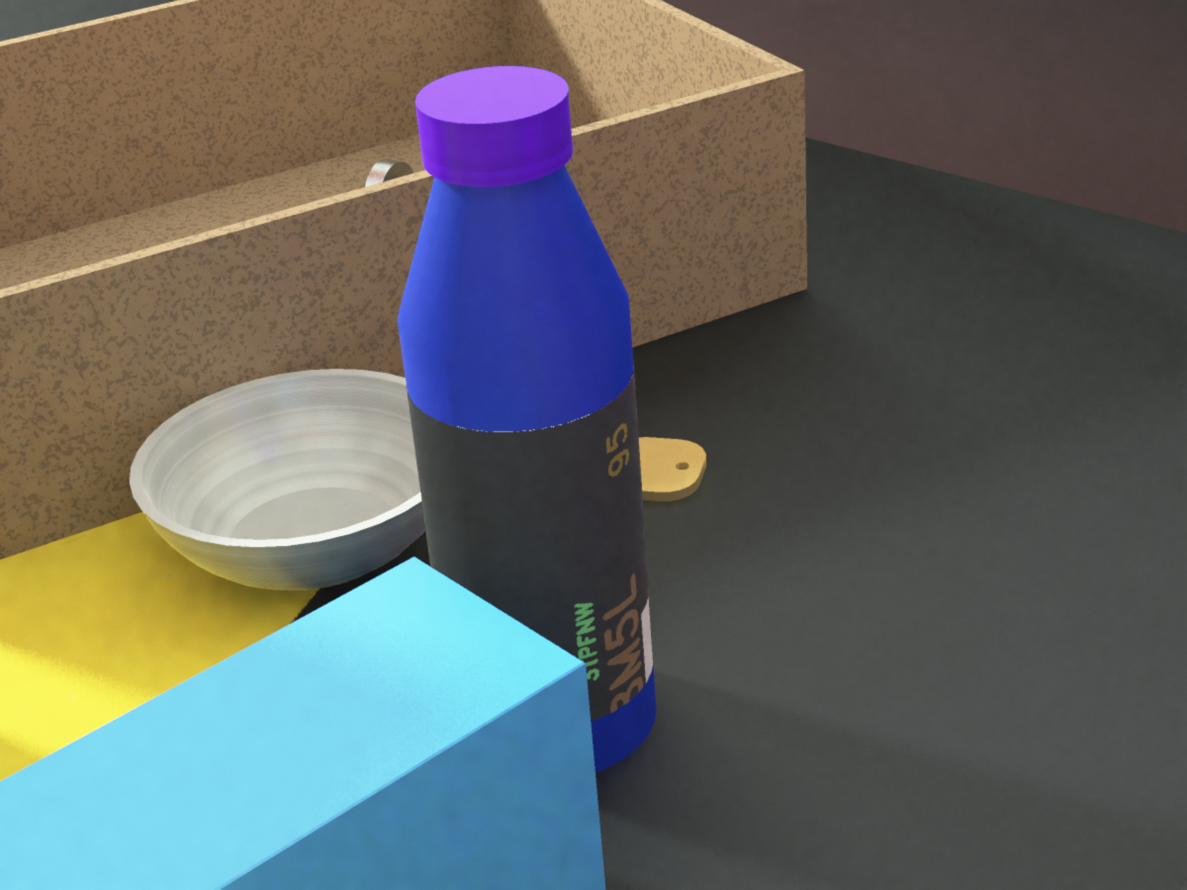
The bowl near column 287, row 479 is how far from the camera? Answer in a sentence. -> The bowl near column 287, row 479 is at a depth of 54.9 cm.
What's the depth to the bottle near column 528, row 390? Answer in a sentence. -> The depth of the bottle near column 528, row 390 is 39.1 cm.
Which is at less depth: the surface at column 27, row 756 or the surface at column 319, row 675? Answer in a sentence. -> Of the surface at column 27, row 756 and the surface at column 319, row 675, the lower depth value goes to the surface at column 319, row 675.
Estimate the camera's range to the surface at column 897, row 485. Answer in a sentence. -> The scene depth at the surface at column 897, row 485 is 53.8 cm.
